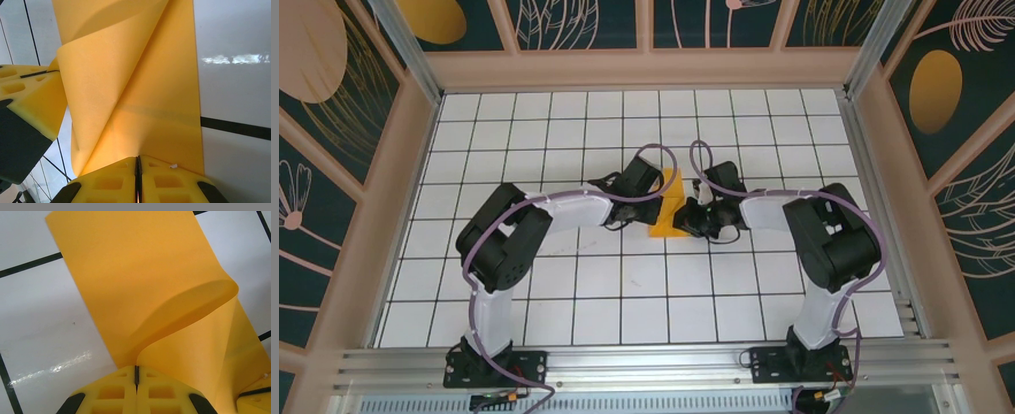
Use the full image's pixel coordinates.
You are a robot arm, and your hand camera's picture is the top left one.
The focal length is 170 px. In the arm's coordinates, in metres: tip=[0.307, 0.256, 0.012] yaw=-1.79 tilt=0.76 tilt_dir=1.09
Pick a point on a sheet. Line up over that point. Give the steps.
Sheet: pixel (156, 97)
Spot straight below the gripper: (141, 163)
Offset right in the picture ≈ 0.011 m
Offset up in the picture ≈ 0.040 m
Picture right, in the arm's axes = (cos(yaw), sin(yaw)) = (cos(-1.79), sin(-1.79)) = (-0.217, -0.976)
Picture up, in the arm's axes = (-sin(yaw), cos(yaw)) = (0.976, -0.217)
Move = offset right × picture right + offset up × picture up = 0.011 × (-0.217, -0.976) + 0.040 × (0.976, -0.217) = (0.037, -0.019) m
New position = tip + move = (0.307, 0.256) + (0.037, -0.019) = (0.344, 0.237) m
Distance to move = √(0.037² + (-0.019)²) = 0.042 m
Lined up before moving (within 0.02 m)? 0.042 ≥ 0.02, so no
